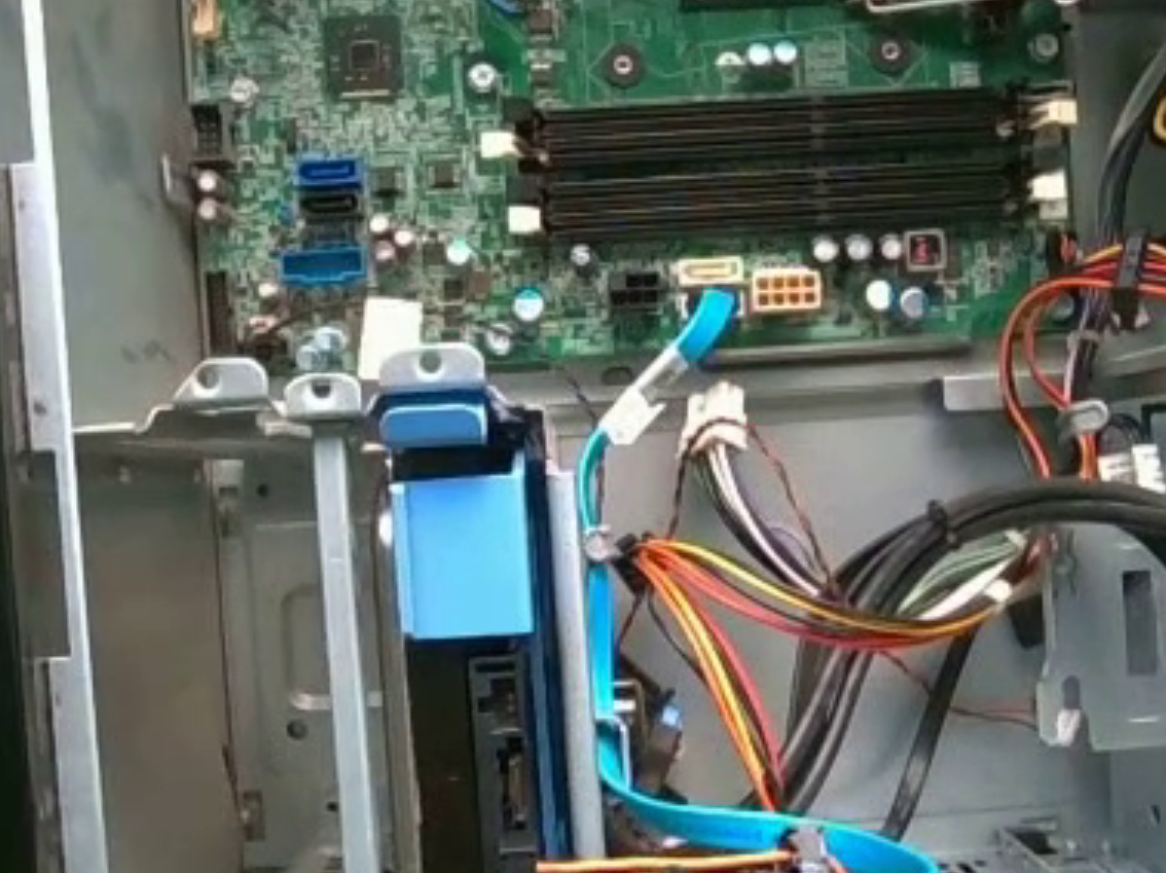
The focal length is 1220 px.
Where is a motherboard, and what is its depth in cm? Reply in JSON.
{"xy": [547, 69], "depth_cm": 33.7}
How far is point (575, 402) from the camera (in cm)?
35.0
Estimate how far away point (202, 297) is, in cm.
34.1
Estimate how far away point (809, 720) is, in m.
0.29
